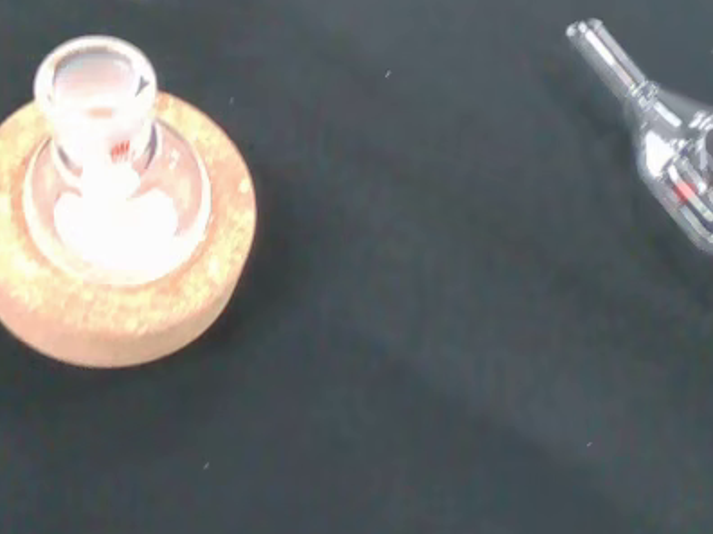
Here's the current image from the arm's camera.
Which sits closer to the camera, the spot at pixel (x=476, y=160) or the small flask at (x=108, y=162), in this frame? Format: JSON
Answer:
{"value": "small flask at (x=108, y=162)"}
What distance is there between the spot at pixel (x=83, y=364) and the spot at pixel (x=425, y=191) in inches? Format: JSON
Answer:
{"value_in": 5.0}
